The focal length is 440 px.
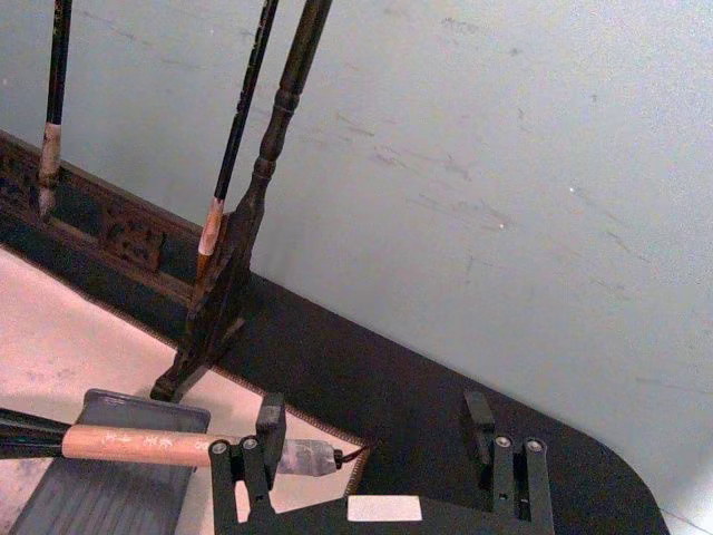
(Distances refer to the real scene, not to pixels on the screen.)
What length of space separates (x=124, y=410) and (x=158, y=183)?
1.034ft

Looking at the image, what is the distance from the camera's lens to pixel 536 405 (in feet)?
1.442

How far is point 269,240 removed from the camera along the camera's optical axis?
45.9cm

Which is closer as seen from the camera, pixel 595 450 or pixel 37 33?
pixel 595 450

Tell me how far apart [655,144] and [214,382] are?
0.381 metres

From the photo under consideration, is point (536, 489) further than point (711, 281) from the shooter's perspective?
No

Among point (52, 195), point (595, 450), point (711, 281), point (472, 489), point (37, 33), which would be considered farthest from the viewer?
point (37, 33)

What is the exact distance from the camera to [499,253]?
0.400 meters

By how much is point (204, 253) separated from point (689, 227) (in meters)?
0.373

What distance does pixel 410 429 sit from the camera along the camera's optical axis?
0.351 m

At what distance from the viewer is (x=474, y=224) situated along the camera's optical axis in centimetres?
39.7

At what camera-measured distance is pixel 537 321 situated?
41.2 cm

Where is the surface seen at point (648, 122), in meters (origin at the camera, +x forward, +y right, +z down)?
(0.334, 0.227, -0.112)

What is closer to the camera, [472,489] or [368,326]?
[472,489]

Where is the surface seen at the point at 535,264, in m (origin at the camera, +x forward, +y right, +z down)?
(0.394, 0.163, -0.003)

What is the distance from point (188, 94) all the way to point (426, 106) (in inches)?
9.14

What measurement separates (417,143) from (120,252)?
0.253m

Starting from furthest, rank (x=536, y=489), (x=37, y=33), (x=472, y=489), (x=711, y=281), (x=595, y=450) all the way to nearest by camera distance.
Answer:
1. (x=37, y=33)
2. (x=595, y=450)
3. (x=711, y=281)
4. (x=472, y=489)
5. (x=536, y=489)

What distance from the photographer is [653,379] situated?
0.402 metres

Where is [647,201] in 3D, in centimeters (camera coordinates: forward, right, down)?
(35.3, 23.9, -5.4)

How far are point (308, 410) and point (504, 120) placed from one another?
0.280 metres

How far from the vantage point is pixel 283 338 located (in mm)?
393

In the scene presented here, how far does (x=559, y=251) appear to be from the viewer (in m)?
0.385
